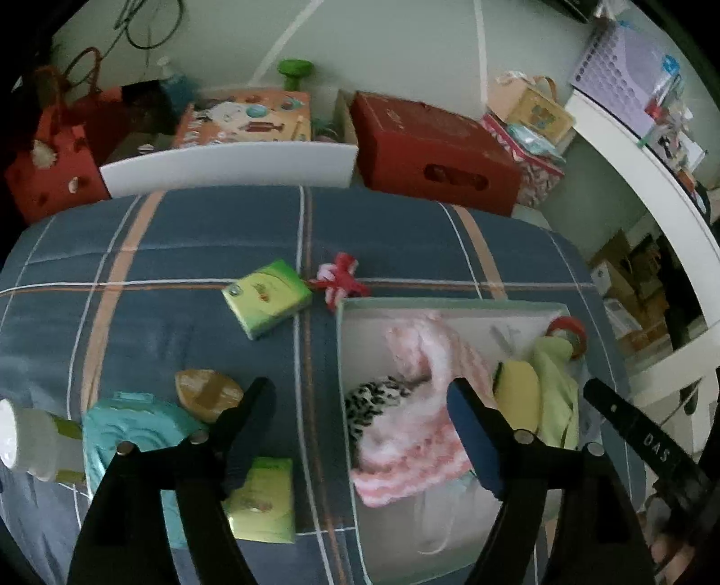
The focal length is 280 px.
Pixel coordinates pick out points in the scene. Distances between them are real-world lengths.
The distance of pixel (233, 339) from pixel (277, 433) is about 85 millimeters.
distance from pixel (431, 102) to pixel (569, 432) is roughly 710 millimeters
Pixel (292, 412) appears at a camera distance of 196 millimeters.
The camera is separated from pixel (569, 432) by 171 millimeters.
